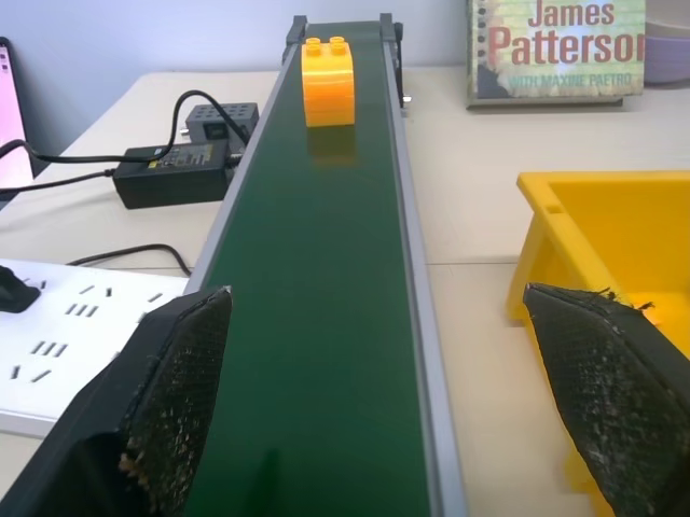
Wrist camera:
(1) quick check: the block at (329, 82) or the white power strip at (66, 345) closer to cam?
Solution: The white power strip is closer to the camera.
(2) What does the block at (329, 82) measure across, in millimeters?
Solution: The block at (329, 82): about 32 mm.
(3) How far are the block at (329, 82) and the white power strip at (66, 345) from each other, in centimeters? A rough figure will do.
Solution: They're about 21 cm apart.
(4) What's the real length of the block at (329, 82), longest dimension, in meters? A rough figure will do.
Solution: Best guess, 0.06 m.
